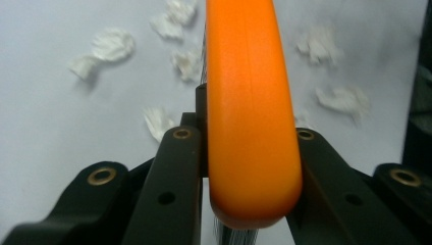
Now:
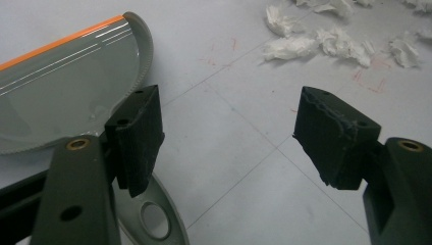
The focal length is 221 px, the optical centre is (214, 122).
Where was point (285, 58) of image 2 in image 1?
hidden
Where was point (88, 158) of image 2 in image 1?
on the gripper
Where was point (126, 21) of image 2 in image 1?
out of view
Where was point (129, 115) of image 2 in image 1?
on the gripper
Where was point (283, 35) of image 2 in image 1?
hidden
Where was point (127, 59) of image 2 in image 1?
out of view
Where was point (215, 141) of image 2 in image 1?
out of view
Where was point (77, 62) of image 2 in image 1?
out of view
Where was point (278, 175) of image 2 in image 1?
out of view
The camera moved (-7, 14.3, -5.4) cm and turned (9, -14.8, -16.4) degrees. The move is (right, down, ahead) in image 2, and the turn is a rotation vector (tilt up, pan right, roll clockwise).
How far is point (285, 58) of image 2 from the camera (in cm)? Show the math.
Match in image 1: hidden, so can't triangulate
Depth by eye: about 22.4 cm
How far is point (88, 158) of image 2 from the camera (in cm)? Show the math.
Match in image 1: it moves with the camera, so can't triangulate
Depth by eye: about 6.8 cm
